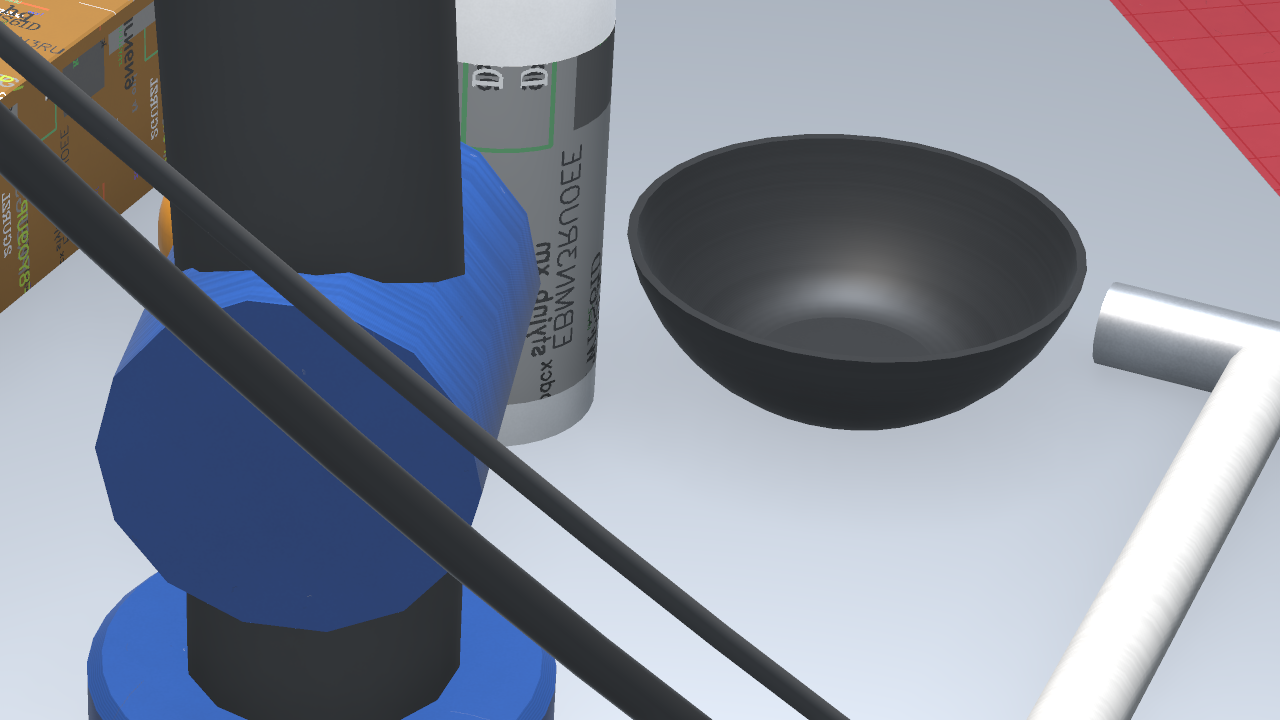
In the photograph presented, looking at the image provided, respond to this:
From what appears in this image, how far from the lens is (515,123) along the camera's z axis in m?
1.12

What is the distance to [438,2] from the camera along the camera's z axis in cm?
91.3

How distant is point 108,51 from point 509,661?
0.32 meters

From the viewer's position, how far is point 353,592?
3.126 ft

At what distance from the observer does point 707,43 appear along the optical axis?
4.667ft

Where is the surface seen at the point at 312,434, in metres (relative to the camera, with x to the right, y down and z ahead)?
(-0.049, 0.011, 0.583)

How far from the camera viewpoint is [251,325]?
917 mm

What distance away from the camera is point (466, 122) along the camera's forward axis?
44.27 inches

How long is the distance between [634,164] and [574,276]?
182mm

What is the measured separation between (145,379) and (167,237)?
0.941 ft

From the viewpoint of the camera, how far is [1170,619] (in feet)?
3.57

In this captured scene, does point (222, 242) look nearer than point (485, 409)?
Yes

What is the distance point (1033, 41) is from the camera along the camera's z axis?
4.719ft

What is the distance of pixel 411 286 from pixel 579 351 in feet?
0.81

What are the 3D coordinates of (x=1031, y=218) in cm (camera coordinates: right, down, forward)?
(12.4, -4.5, 123.6)

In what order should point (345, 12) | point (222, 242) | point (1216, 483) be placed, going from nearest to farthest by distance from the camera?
point (222, 242) → point (345, 12) → point (1216, 483)

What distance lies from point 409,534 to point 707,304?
0.65 meters

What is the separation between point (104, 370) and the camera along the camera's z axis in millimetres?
1207

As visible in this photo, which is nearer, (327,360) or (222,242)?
(222,242)

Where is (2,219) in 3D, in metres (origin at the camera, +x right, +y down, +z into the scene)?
(-0.199, -0.044, 1.217)

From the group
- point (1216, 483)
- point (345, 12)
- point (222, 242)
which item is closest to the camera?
point (222, 242)

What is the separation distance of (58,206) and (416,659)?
44.7 centimetres

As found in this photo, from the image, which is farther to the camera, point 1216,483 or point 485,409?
point 1216,483
